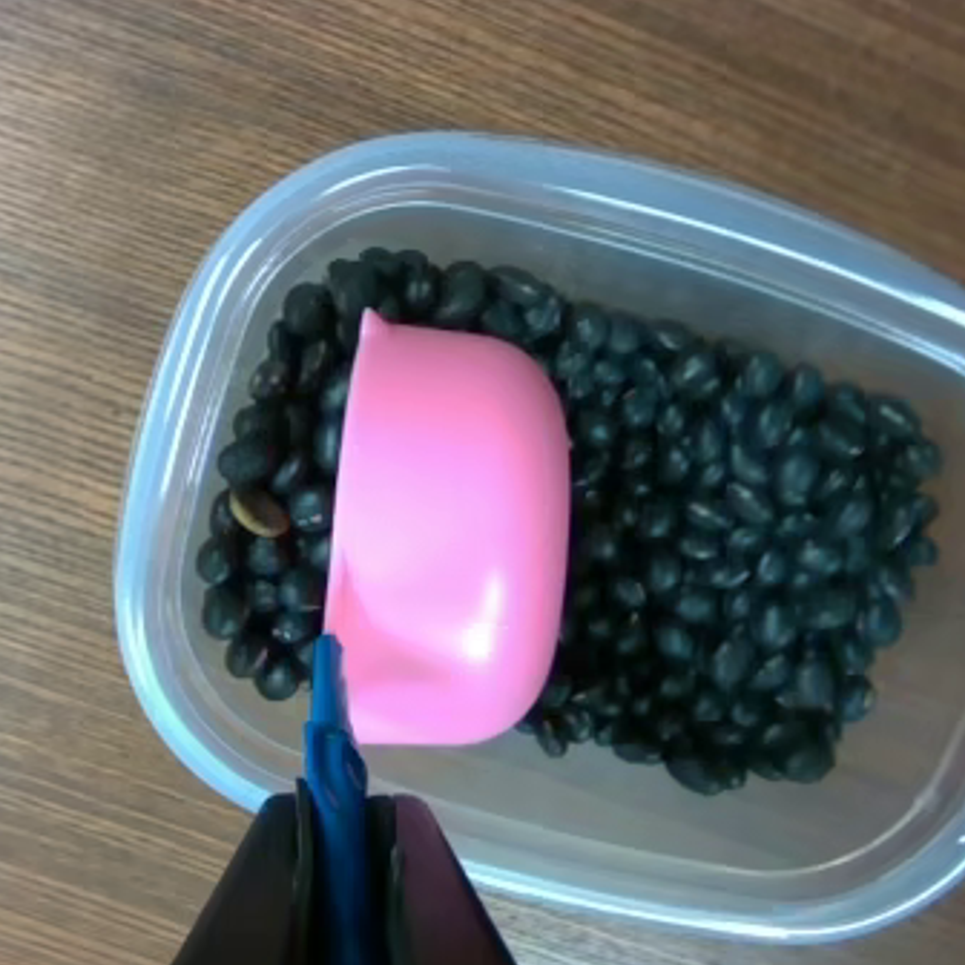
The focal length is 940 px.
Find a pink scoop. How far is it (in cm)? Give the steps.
Position in the image: (452, 492)
Edge pixels: (434, 742), (465, 335)
Apparent size = √((465 − 434)² + (742 − 335)²) = 408 px
Actual size ≈ 7.4 cm
Depth = focal length × actual size ÷ apparent size = 940 × 7.4 ÷ 408 = 17.0 cm
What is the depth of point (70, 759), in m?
0.230
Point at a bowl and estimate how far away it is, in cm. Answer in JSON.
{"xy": [828, 311], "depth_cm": 15.7}
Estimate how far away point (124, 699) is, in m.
0.228
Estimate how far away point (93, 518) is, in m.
0.221
